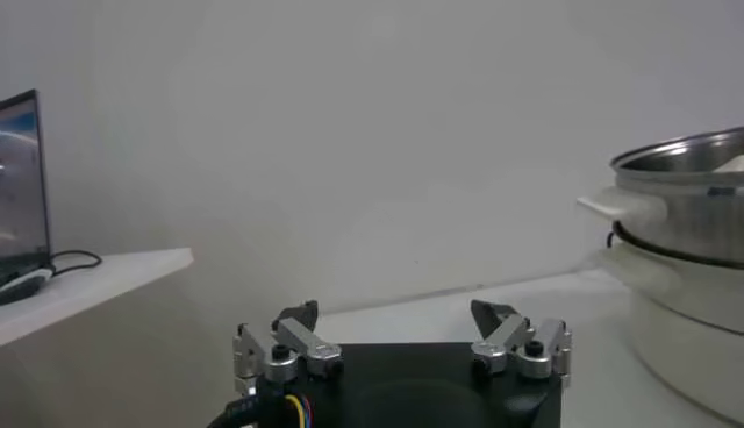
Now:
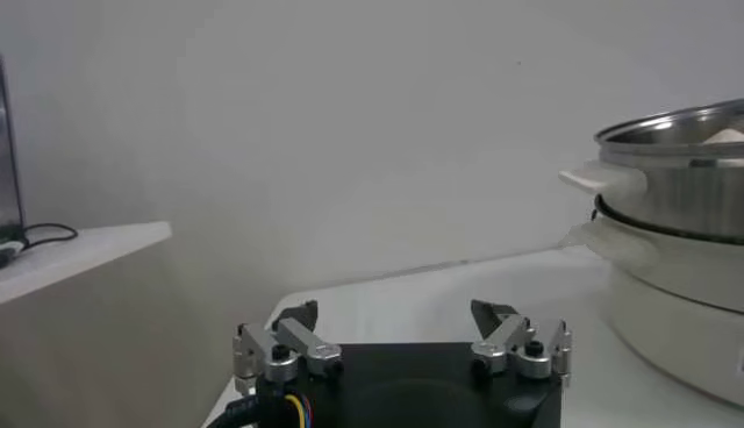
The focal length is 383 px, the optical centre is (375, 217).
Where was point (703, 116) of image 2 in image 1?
[718, 142]
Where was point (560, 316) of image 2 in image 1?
[581, 343]
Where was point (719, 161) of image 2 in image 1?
[737, 189]
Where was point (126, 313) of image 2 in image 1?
[142, 338]
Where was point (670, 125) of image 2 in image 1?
[684, 150]
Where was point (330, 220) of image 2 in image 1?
[345, 245]
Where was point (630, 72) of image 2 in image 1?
[641, 97]
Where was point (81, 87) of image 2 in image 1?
[108, 119]
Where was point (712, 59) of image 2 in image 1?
[723, 84]
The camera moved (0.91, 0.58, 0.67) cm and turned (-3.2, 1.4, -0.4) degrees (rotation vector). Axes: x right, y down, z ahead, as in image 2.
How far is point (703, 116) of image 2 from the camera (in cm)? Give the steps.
Same point in image 1: (718, 142)
Lens distortion: small
With the camera's turn undone = (718, 142) rotated by (3.2, -1.4, 0.4) degrees = (706, 124)
Disparity in y = 124 - 116 = 8 px, too small to triangulate
Estimated depth ≈ 43.9 cm
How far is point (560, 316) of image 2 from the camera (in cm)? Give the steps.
Same point in image 1: (581, 343)
Lens distortion: small
With the camera's turn undone = (581, 343) rotated by (3.2, -1.4, 0.4) degrees = (565, 320)
Disparity in x = 565 - 560 = 5 px, too small to triangulate
Estimated depth ≈ 47.7 cm
